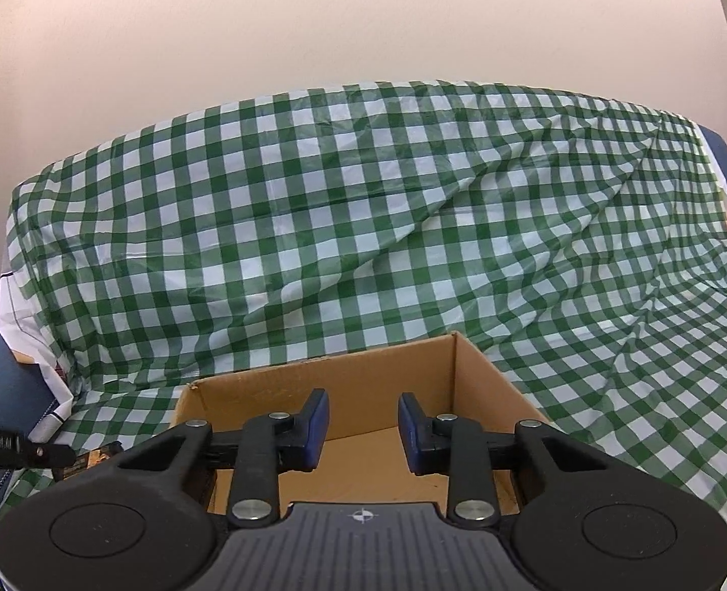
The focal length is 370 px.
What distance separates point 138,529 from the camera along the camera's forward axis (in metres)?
0.04

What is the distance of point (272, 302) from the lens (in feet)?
1.83

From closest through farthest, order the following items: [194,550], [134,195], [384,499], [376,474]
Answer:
[194,550] → [384,499] → [376,474] → [134,195]

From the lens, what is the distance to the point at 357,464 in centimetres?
35.5

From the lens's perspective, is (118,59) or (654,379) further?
(118,59)

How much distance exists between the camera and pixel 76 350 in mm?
515

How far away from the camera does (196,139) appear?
551 mm

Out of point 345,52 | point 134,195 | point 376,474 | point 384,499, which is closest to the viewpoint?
point 384,499

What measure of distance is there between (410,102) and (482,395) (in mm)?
506

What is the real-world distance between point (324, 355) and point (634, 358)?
493 mm

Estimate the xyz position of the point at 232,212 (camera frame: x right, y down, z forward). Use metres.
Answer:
(-0.207, -0.133, 0.570)

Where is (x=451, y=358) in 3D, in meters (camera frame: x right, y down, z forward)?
(0.091, 0.065, 0.383)

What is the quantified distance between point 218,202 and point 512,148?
20.28 inches

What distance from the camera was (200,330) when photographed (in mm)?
563

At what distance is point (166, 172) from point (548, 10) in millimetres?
940

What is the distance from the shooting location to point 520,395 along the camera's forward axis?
268mm

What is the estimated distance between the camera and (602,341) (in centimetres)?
53.8

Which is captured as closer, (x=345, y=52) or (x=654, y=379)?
(x=654, y=379)

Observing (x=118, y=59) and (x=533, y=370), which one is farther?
(x=118, y=59)

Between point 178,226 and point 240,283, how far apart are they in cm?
14.4

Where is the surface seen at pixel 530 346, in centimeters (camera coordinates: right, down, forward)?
(26.2, 7.8, 55.1)

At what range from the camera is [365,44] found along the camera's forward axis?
2.066ft

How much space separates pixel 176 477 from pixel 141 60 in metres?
0.84
